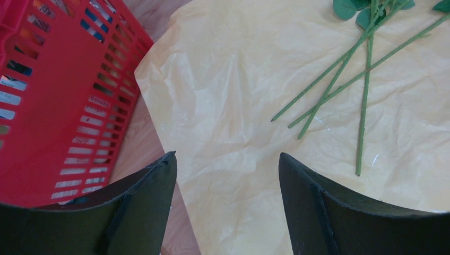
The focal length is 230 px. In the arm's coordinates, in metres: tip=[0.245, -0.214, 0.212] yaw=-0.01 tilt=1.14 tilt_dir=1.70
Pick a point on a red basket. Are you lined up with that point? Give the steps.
Red basket: at (77, 42)
Spot straight below the gripper: (265, 171)
Offset right in the picture ≈ -0.197 m
Offset up in the picture ≈ 0.142 m
Picture right, in the arm's axes = (cos(yaw), sin(yaw)) = (cos(-0.01), sin(-0.01)) = (1.000, -0.010)
Picture up, in the arm's axes = (-sin(yaw), cos(yaw)) = (0.010, 1.000)
Move = offset right × picture right + offset up × picture up = -0.197 × (1.000, -0.010) + 0.142 × (0.010, 1.000) = (-0.196, 0.144) m
Target = tip + move = (0.245, -0.214) + (-0.196, 0.144) = (0.049, -0.070) m
Length of the move = √((-0.196)² + 0.144²) = 0.243 m
Lined up (within 0.02 m)? 0.243 ≥ 0.02, so no
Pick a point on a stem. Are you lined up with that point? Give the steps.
Stem: at (419, 35)
Spot straight below the gripper: (265, 171)
Offset right in the picture ≈ 0.216 m
Offset up in the picture ≈ 0.180 m
Picture right, in the arm's axes = (cos(yaw), sin(yaw)) = (cos(-0.01), sin(-0.01)) = (1.000, -0.010)
Picture up, in the arm's axes = (-sin(yaw), cos(yaw)) = (0.010, 1.000)
Move = offset right × picture right + offset up × picture up = 0.216 × (1.000, -0.010) + 0.180 × (0.010, 1.000) = (0.218, 0.178) m
Target = tip + move = (0.245, -0.214) + (0.218, 0.178) = (0.463, -0.036) m
Length of the move = √(0.218² + 0.178²) = 0.281 m
Lined up (within 0.02 m)? 0.281 ≥ 0.02, so no
